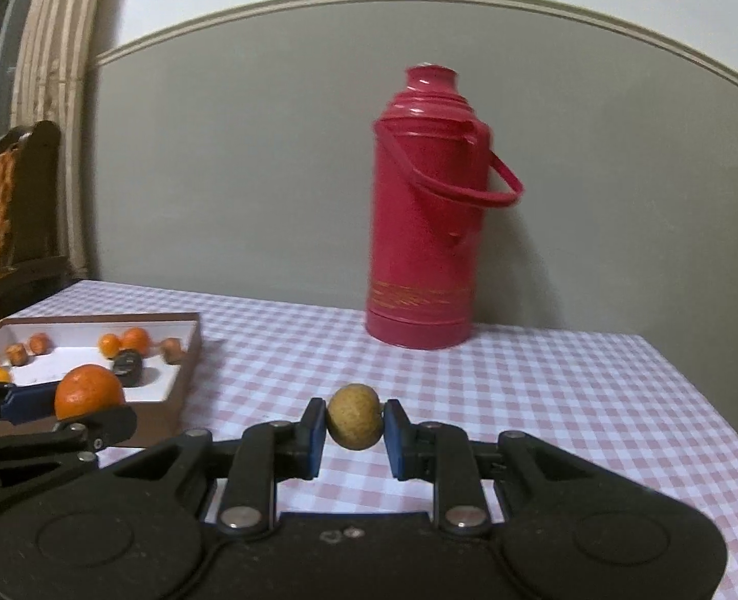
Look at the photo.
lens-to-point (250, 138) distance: 60.5 cm
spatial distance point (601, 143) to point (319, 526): 64.8 cm
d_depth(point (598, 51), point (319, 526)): 39.2 cm
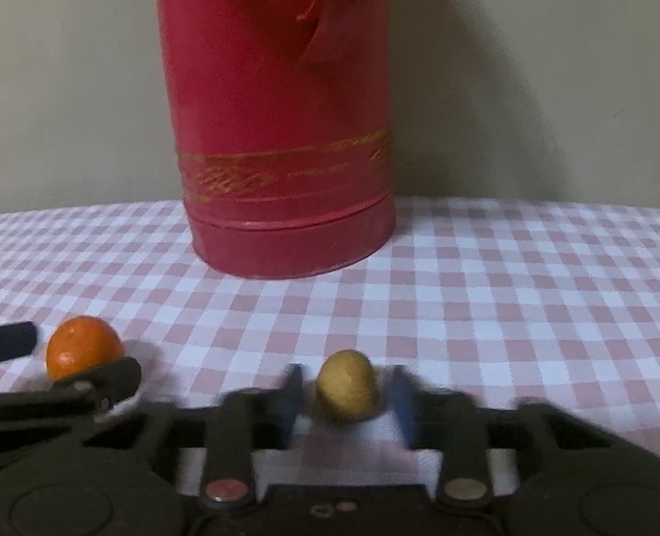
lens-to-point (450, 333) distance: 19.6 cm
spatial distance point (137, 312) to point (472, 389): 19.1 cm
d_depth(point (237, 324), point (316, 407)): 5.1 cm
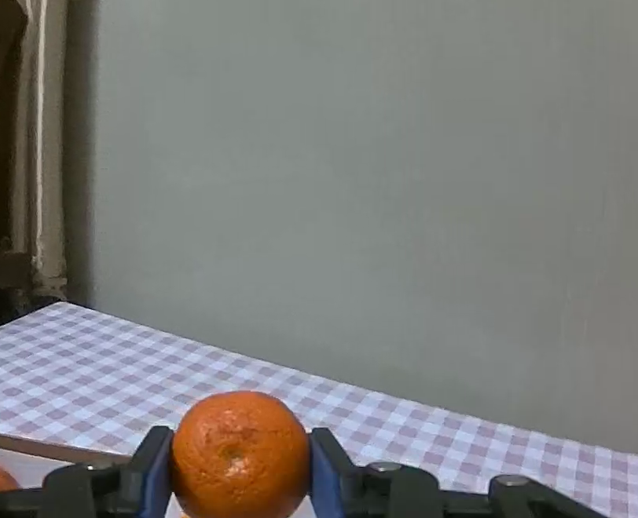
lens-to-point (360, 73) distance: 52.3 cm
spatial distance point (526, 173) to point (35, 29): 57.3 cm
